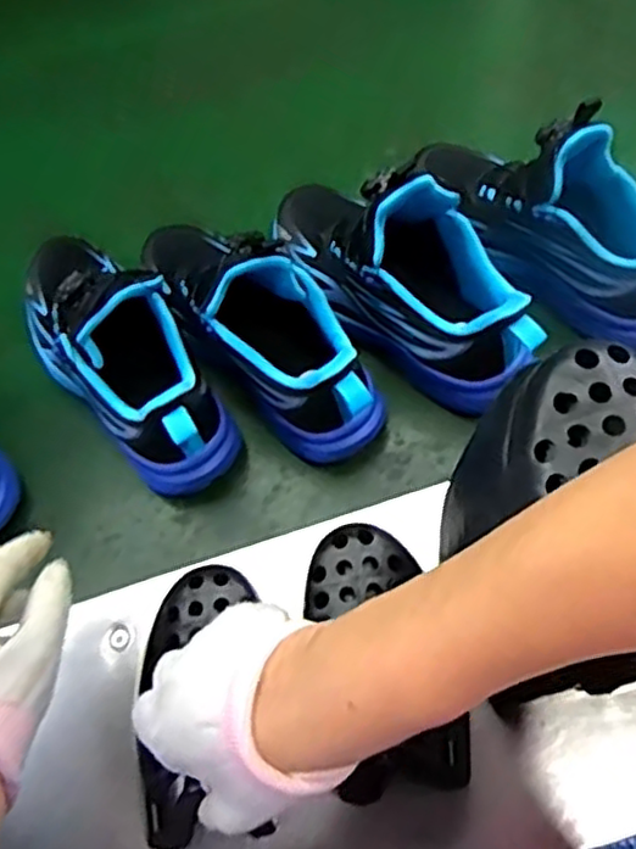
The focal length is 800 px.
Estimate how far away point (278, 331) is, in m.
0.55
